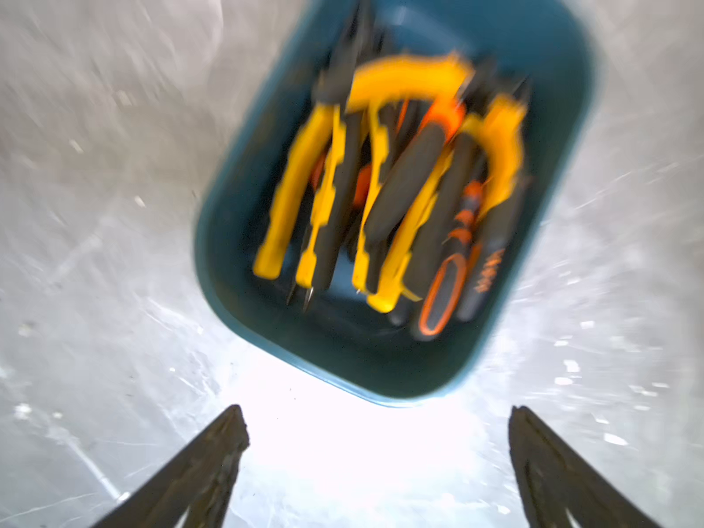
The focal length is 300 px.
**What is the direct line distance between the spot at pixel (133, 45) and the pliers at (400, 183) in millimetres? A rough figure will do.**
205 millimeters

**checking depth order, the spot at pixel (524, 348) or the pliers at (400, 183) nearer the camera?**
the pliers at (400, 183)

**The spot at pixel (364, 501): more than 400 millimeters from the lens or not? Yes or no?**
no

